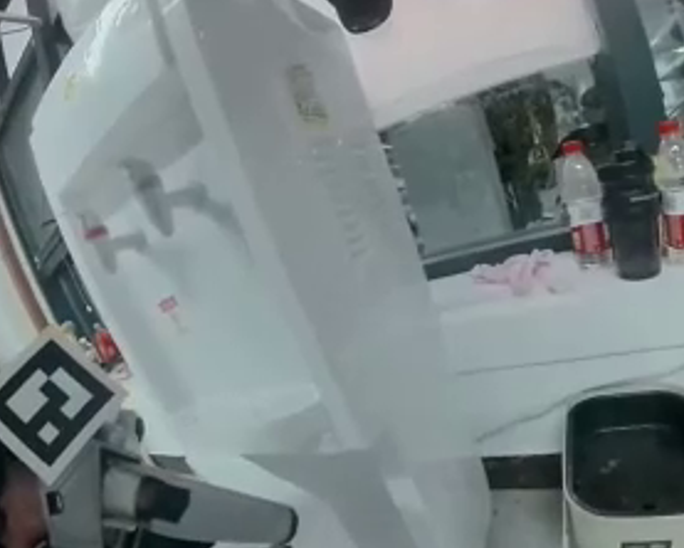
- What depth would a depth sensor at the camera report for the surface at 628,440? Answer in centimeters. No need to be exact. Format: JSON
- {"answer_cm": 42}
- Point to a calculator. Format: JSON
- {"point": null}
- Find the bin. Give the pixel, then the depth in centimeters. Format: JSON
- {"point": [648, 489], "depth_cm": 33}
